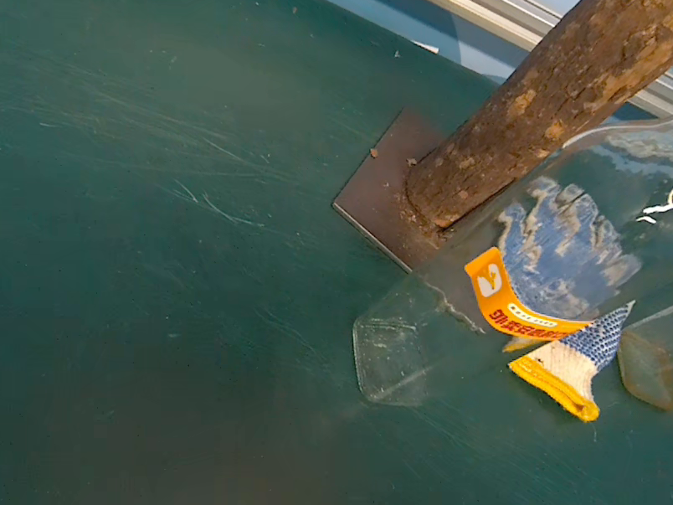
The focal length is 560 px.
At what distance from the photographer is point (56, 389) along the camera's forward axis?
266 mm

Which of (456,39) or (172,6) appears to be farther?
(456,39)

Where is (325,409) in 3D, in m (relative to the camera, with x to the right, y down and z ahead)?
(-0.009, 0.084, 0.329)

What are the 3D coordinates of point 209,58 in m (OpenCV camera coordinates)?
(-0.096, -0.134, 0.403)

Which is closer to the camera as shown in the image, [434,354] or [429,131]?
[434,354]

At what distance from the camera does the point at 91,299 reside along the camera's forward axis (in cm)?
29.1

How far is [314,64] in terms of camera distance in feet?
1.486

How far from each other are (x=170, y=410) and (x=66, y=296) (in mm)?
78

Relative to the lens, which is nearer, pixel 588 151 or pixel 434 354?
pixel 588 151

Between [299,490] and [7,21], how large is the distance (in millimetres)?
321

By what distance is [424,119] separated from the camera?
48.4 centimetres

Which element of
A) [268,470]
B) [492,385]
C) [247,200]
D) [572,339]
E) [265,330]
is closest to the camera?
[268,470]

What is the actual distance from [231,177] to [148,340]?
119 millimetres

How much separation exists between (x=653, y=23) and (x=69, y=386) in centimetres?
32.3

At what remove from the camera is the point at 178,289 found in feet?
1.037

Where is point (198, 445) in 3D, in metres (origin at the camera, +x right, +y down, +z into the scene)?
(-0.072, 0.092, 0.287)

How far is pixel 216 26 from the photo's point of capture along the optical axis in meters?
0.420

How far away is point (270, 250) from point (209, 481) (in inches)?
5.18

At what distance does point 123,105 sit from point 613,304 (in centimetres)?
29.4

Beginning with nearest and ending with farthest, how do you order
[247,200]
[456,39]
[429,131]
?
[247,200] → [429,131] → [456,39]

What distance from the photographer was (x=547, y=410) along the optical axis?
409 mm

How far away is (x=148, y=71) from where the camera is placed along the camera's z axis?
37.1cm

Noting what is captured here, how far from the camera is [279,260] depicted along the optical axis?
1.169 feet
